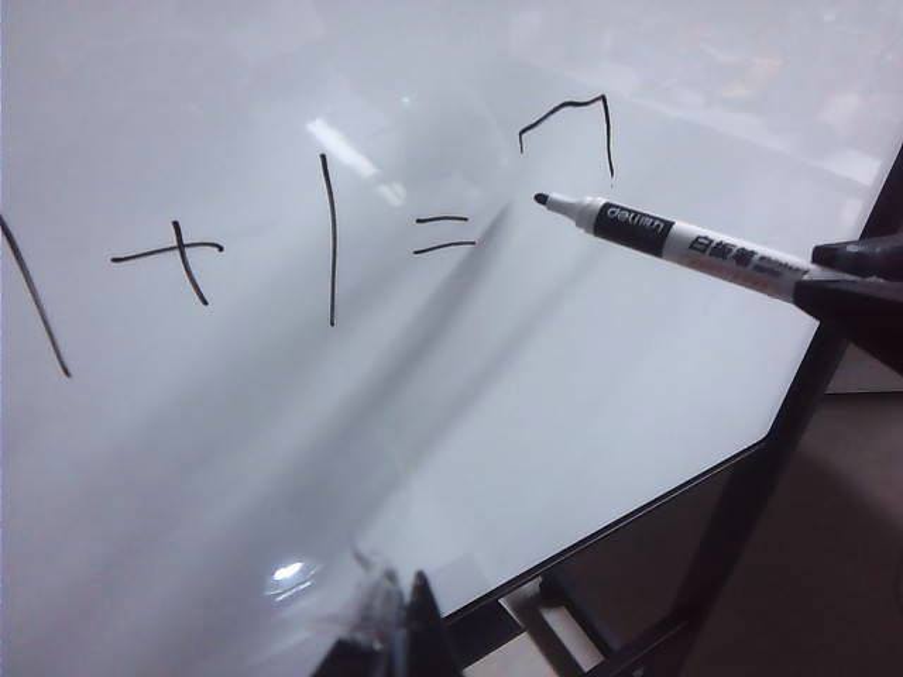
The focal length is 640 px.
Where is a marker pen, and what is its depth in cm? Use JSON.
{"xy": [754, 267], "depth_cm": 21.9}
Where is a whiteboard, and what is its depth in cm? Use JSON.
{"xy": [505, 391], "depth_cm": 34.5}
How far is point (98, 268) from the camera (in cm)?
19.6
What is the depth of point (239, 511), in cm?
28.5
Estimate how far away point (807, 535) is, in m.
1.315
